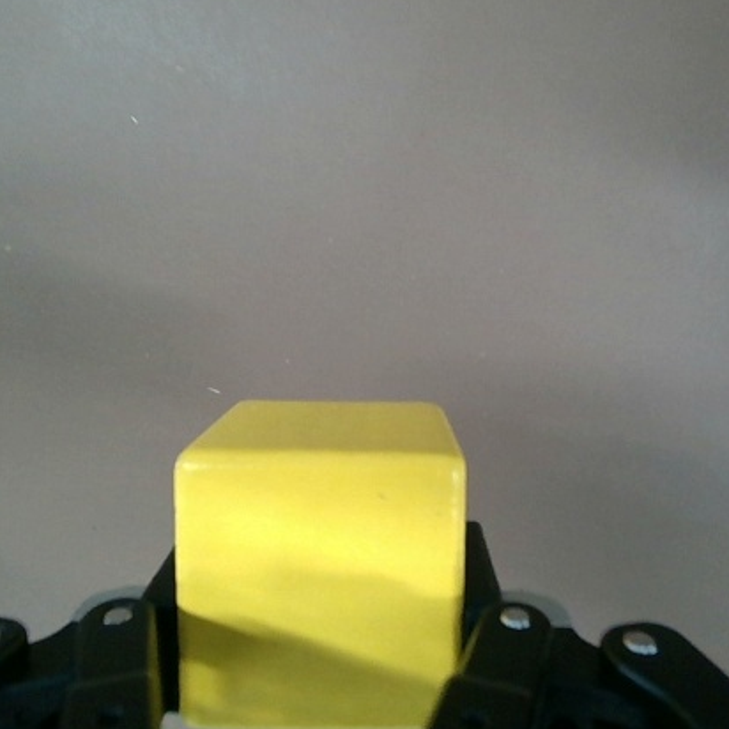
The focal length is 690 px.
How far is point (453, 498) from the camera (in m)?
0.120
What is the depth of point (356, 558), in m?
0.120
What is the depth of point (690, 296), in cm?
34.3
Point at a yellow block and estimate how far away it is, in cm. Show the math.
Pixel: (322, 510)
Edge pixels: (177, 565), (462, 565)
Apparent size = 462 - 177 = 285 px
Physical size ~ 5.0 cm
Distance = focal length * physical size / apparent size = 690 * 5.0 / 285 = 12.1 cm
